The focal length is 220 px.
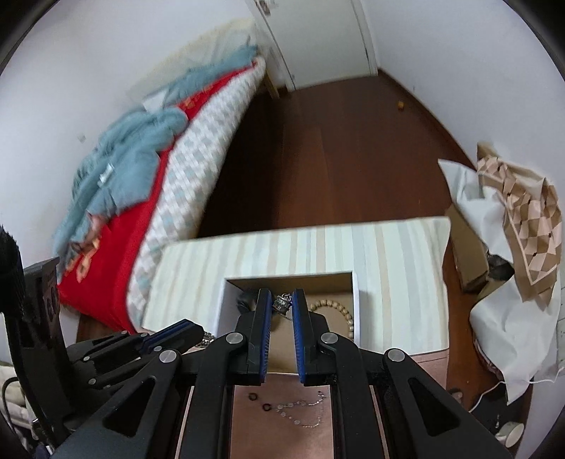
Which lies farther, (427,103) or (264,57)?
(264,57)

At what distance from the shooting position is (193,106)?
1008 mm

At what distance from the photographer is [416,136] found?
968 mm

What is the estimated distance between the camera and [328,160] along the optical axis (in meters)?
1.090

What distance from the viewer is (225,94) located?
0.939 metres

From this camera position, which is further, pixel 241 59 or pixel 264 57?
pixel 264 57

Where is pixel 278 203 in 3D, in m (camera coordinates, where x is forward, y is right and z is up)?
(1.045, -0.009, 0.176)

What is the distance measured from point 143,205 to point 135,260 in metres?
0.190

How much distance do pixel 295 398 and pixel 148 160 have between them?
0.757 metres

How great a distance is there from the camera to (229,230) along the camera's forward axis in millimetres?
1069

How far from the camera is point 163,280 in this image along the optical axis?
43.4cm

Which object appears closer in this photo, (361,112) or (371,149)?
(371,149)

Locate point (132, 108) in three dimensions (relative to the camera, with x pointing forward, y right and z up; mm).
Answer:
(1698, -1675, 1491)

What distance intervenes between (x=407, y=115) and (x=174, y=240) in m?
1.491

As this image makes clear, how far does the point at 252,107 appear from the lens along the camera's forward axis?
5.947 feet

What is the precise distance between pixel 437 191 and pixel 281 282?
0.901 meters

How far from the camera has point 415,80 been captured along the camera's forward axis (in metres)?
0.921
